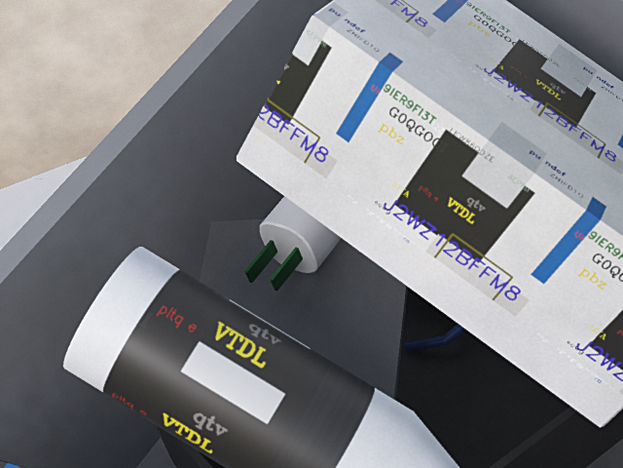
- What's the camera's distance to the spot at pixel (329,417), in mm?
- 325 mm.
- What's the distance from my viewpoint to the spot at pixel (490,405), in mm?
- About 430 mm from the camera.
- What's the distance to the spot at pixel (604,380) from the camera position, in mm?
- Maybe 345 mm.
- From where the camera is, is the spot at pixel (547,404) the more distant one compared to the spot at pixel (25,88)? Return a boolean.
- false
- Find the distance between the spot at pixel (458,345) and the camera. In mm, please.
- I'd estimate 462 mm.
- Tell me the distance between the camera and the spot at pixel (446,442). In mm, please.
- It's about 419 mm away.
